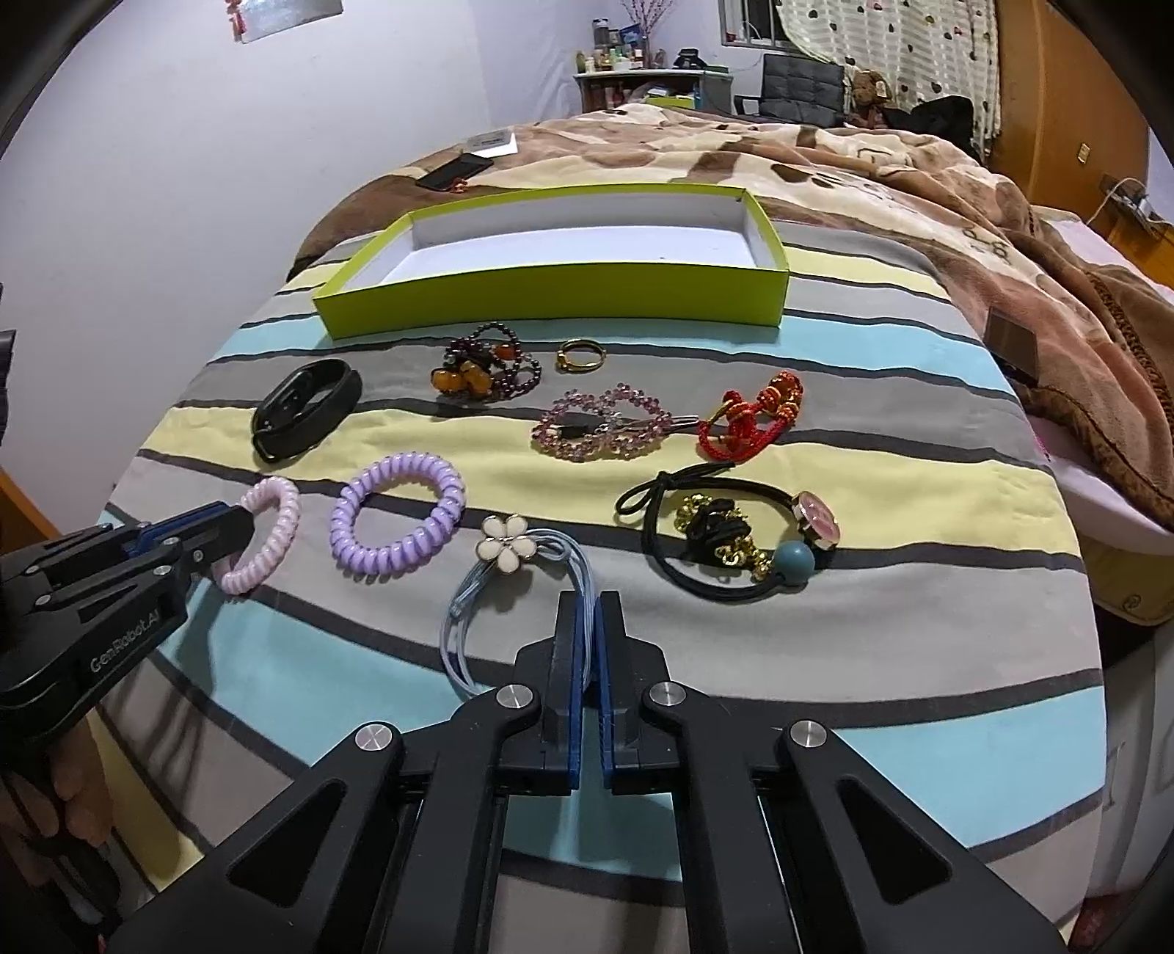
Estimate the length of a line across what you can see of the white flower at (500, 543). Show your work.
Real size ~ 1.7 cm
Edges: (478, 543), (535, 543)
Size in pixels = 535 - 478 = 57 px
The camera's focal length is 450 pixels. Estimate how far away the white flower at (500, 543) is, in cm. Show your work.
Distance = focal length * real size / size in pixels = 450 * 1.7 / 57 = 13.4 cm
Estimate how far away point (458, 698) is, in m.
0.11
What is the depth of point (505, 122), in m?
1.53
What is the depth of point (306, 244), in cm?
65.5
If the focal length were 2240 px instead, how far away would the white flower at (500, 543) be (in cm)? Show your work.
Distance = focal length * real size / size in pixels = 2240 * 1.7 / 57 = 66.8 cm
